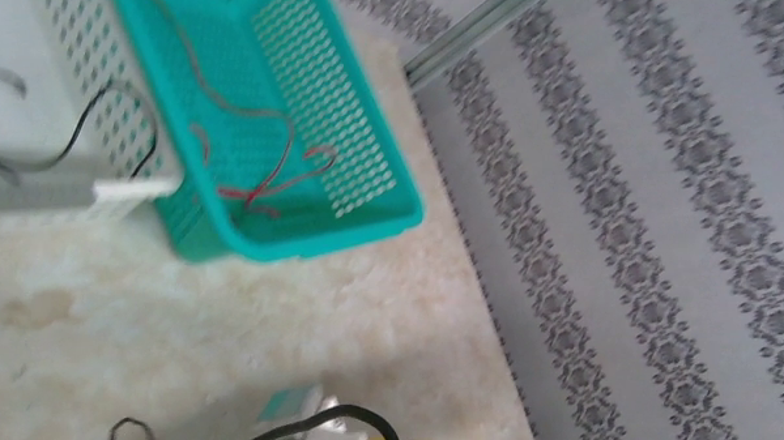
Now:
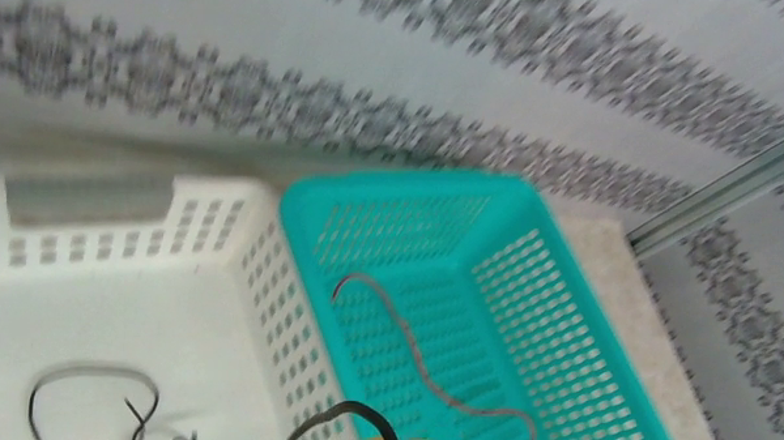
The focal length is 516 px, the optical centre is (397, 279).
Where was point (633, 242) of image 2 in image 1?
[408, 72]
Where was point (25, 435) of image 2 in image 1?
out of view
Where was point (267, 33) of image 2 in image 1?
out of view
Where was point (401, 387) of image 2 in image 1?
[178, 80]
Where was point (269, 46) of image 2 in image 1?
out of view
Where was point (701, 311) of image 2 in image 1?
[455, 128]
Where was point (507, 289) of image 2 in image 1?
[279, 33]
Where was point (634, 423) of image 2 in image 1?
[370, 129]
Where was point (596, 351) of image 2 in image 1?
[345, 76]
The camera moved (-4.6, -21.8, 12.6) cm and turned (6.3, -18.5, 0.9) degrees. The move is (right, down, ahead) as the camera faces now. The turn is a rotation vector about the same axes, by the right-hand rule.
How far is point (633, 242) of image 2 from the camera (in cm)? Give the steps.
In image 1: (408, 72)
Lens distortion: small
Corrected for the turn = (408, 72) rotated by (-6.3, 18.5, -0.9) degrees = (575, 124)
Shift in y = 124 - 242 = -118 px
Pixels from centre = 124 - 279 = -155 px
Depth = (focal length × move down - pixels from centre × move ahead) / shift = (516 × (-21.8) - (-155) × 12.6) / (-118) = (-11248.8 - (-1953)) / (-118) = -9295.8 / (-118) = 78.8 cm
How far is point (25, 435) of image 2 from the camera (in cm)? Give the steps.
In image 1: out of view, so can't triangulate
Estimated depth ≈ 27.4 cm
